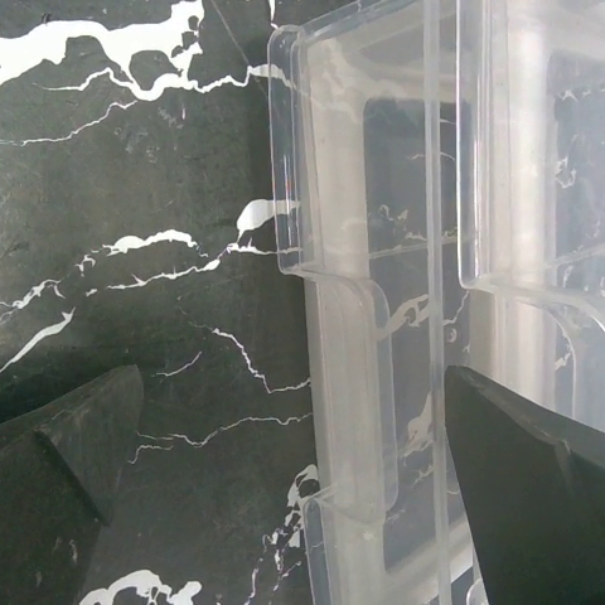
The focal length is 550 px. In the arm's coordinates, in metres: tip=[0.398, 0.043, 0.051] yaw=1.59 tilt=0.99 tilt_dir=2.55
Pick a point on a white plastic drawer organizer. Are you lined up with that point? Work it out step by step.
White plastic drawer organizer: pixel (550, 156)
Spot straight below the gripper: (222, 359)
Error right in the image ~ 0.052 m
Error up in the image ~ 0.059 m
Image right, in the arm's axes = (cos(yaw), sin(yaw)) = (cos(1.59), sin(1.59)) = (-0.019, 1.000)
Image up, in the arm's axes = (-sin(yaw), cos(yaw)) = (-1.000, -0.019)
Move = error right * image right + error up * image up = 0.052 * (-0.019, 1.000) + 0.059 * (-1.000, -0.019) = (-0.060, 0.051) m
Goal = tip + move = (0.398, 0.043) + (-0.060, 0.051) = (0.338, 0.094) m
Distance to move = sqrt((-0.060)**2 + 0.051**2) = 0.079 m
Lined up (within 0.02 m)? 0.079 >= 0.02, so no
